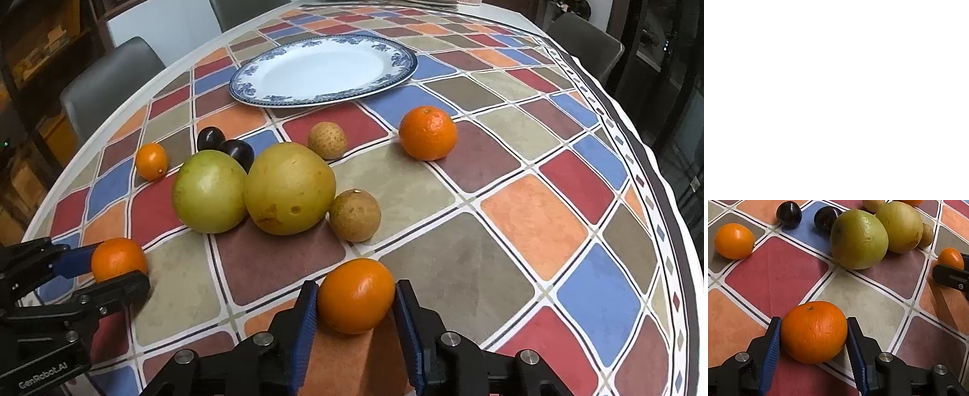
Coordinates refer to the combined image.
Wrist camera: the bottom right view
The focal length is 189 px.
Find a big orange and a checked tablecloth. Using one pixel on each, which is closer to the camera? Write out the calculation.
Big orange: pixel (814, 331), depth: about 9.3 cm
Checked tablecloth: pixel (773, 274), depth: about 15.5 cm
Comparison: 9.3 < 15.5
Closer: big orange
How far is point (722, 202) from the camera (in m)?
0.21
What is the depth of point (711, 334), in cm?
12.3
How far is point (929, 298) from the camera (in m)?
0.15
